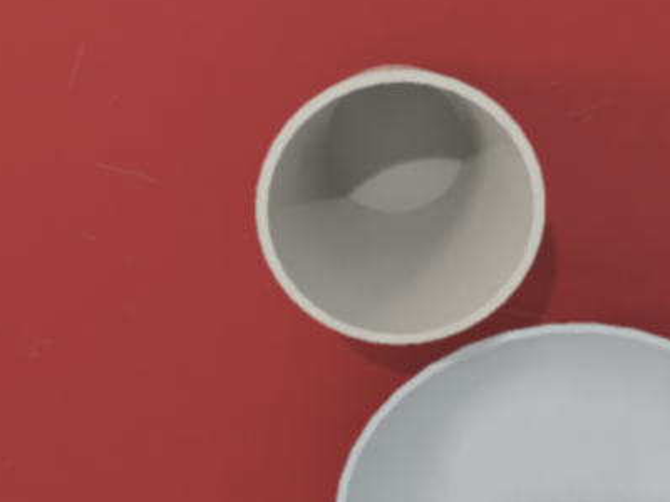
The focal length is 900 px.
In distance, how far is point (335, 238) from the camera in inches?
11.64

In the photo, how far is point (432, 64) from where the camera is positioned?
0.311 metres

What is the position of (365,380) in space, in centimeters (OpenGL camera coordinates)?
(1.2, -5.1, -35.7)

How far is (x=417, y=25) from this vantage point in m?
0.307

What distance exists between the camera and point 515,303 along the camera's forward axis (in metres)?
0.342

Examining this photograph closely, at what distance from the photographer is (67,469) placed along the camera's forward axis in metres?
0.377

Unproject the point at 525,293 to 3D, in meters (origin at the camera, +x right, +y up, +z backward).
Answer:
(0.072, -0.016, -0.340)

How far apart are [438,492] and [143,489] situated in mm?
122

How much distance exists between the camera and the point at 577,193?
12.81 inches

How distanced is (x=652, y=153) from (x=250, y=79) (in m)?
0.145

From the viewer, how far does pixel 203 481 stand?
0.377 meters

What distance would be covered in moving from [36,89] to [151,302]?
0.088 meters

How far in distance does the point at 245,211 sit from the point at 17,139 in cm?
8.5

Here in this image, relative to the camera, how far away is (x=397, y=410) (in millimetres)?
330
